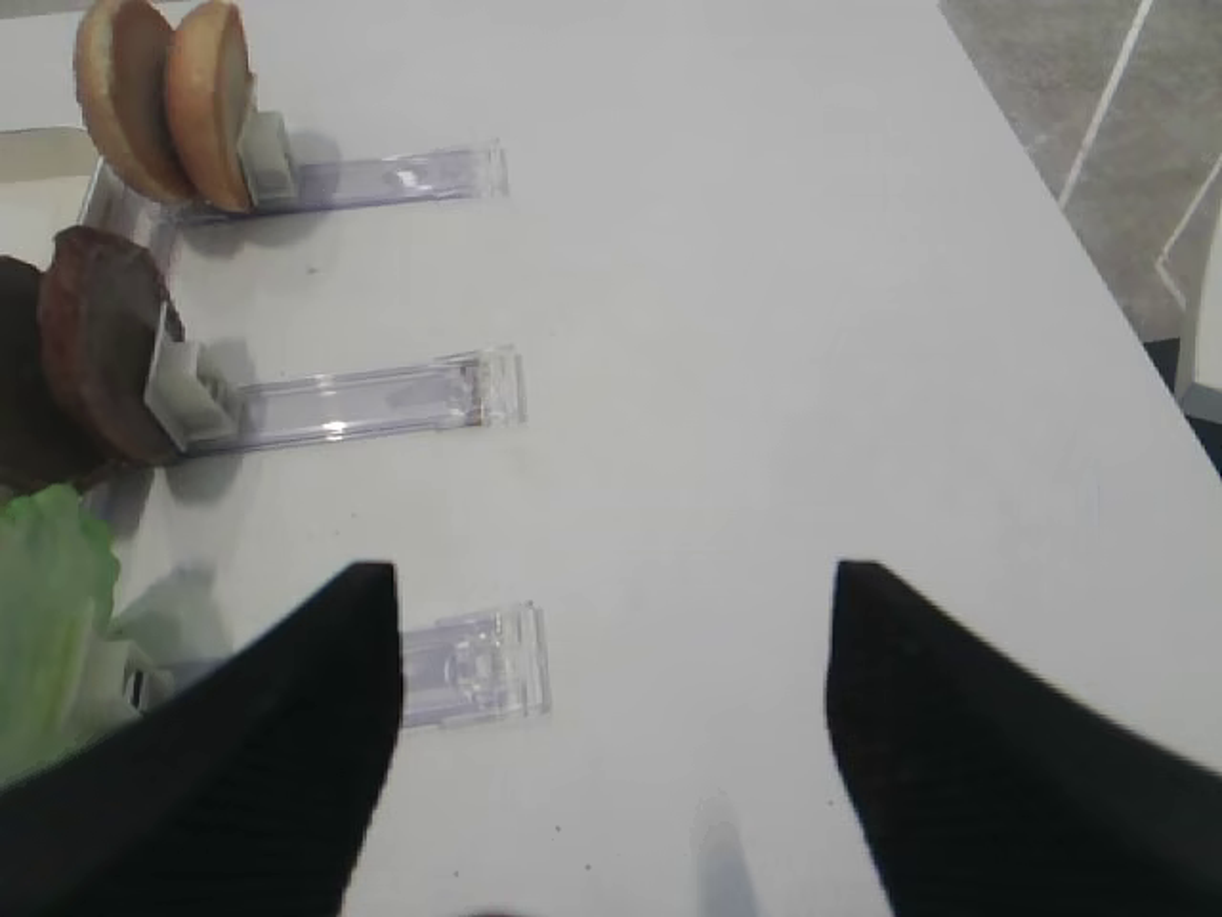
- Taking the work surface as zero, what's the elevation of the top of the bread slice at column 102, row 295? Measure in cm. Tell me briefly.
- It reaches 9.5 centimeters.
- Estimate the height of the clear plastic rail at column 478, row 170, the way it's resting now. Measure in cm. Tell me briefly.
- Its top is 1.7 centimeters up.
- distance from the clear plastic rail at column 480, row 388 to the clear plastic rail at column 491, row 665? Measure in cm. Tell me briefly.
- Estimated: 12.8 centimeters.
